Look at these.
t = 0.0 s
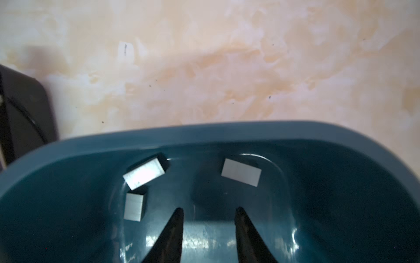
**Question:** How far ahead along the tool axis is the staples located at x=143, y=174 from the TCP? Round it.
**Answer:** 2cm

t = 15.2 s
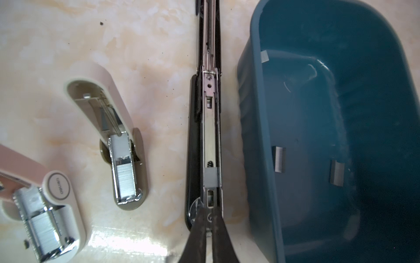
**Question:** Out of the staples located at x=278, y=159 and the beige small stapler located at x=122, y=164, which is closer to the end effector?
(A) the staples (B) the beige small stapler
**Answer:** B

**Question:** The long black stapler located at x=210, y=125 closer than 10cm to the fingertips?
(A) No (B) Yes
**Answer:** B

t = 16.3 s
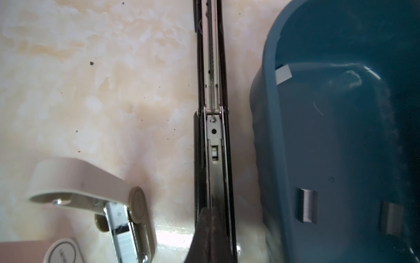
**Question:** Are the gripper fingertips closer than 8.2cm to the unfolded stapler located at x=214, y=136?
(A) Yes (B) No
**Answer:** A

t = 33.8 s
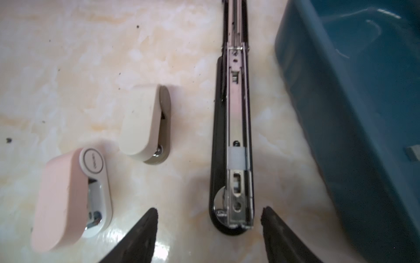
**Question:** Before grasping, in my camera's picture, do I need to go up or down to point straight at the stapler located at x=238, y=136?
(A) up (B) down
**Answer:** A

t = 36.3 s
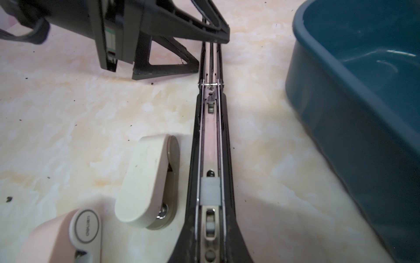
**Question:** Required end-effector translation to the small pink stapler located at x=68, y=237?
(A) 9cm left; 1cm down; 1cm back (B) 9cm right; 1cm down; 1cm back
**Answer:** A

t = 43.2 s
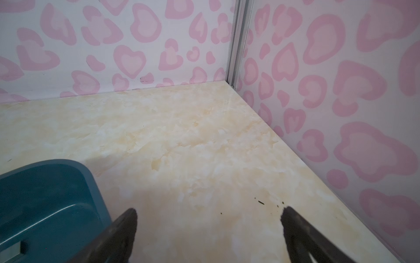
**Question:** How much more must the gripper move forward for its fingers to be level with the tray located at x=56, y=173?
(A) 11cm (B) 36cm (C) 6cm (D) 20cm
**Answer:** C

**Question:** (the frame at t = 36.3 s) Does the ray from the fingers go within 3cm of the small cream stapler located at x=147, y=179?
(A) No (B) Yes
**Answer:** A

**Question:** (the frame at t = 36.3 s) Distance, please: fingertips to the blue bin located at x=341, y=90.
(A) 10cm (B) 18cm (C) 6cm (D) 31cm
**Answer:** A

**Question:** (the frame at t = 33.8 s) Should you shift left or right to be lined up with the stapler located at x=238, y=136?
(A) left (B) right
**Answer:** B

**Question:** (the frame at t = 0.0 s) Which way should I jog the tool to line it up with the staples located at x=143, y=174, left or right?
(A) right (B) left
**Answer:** B

